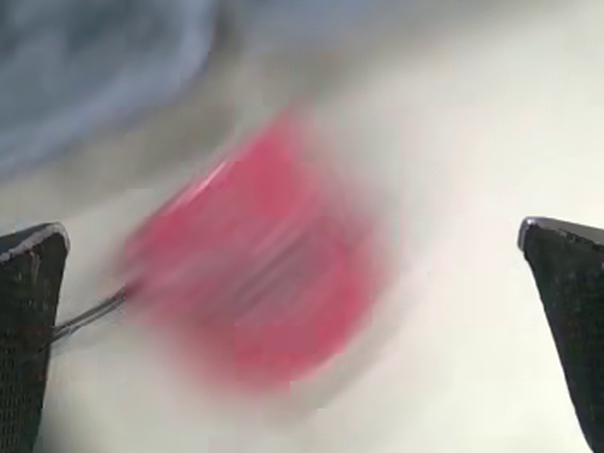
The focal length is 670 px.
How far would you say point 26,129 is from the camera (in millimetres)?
173

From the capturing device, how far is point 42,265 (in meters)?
0.090

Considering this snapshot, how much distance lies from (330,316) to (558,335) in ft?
0.259

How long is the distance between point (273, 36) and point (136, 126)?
1.75 inches

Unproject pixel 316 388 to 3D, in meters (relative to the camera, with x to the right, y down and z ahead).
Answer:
(0.003, 0.042, 0.179)

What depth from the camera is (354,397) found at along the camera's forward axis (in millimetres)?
178

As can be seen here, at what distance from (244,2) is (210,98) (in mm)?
28

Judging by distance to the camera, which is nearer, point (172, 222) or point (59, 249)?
point (59, 249)

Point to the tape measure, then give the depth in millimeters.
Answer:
(253, 273), 171 millimeters

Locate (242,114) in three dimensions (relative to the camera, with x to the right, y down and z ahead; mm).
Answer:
(-17, -31, 185)

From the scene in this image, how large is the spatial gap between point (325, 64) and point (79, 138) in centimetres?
7.0

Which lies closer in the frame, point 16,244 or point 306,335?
point 16,244

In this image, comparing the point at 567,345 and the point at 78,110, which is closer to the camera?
the point at 567,345

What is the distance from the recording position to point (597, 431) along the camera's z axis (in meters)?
0.087

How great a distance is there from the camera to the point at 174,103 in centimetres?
17.5

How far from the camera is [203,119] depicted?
0.179 metres

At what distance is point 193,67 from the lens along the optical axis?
0.170 meters

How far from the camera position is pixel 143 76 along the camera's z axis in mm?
172
